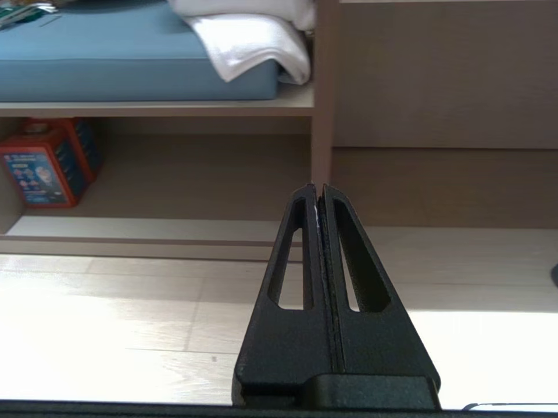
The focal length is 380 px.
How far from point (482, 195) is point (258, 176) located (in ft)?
2.191

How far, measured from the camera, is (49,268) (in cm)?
97.3

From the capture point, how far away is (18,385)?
2.459ft

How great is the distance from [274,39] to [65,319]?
2.474ft

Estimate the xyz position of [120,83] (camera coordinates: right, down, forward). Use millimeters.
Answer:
(-293, -233, 701)

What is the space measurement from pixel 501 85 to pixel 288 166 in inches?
27.52

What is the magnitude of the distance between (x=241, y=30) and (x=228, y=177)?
0.495 metres

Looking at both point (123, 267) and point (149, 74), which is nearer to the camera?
point (149, 74)

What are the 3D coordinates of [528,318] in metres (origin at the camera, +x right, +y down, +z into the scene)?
(0.551, 0.242, 0.816)

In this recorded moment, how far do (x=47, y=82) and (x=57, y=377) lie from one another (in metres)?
0.580

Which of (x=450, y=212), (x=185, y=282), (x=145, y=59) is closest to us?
(x=145, y=59)

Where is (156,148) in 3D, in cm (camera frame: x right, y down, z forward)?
(-39.4, -19.7, 123.0)

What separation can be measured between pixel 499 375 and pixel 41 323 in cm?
98.4

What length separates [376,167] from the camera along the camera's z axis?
1231mm

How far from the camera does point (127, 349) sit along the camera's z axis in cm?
80.0

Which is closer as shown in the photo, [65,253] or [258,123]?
[65,253]

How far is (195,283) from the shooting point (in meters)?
0.926

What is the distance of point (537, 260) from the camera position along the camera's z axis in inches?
36.57

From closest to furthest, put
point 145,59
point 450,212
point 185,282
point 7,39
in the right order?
point 145,59
point 7,39
point 185,282
point 450,212

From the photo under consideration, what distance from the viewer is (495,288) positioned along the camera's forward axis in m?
0.875

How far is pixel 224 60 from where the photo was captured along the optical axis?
650 millimetres

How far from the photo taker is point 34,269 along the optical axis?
0.975 meters

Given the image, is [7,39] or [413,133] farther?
[413,133]
